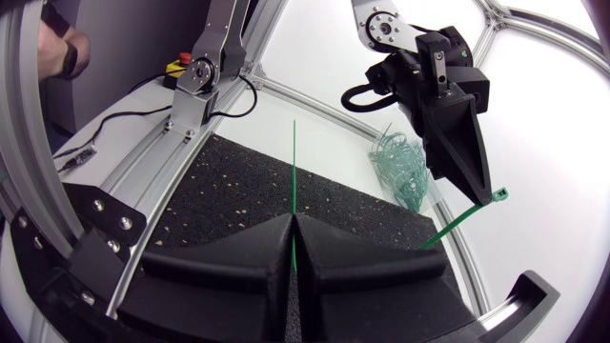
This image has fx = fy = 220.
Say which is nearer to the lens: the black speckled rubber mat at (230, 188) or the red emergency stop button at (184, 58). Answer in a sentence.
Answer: It looks like the black speckled rubber mat is nearer.
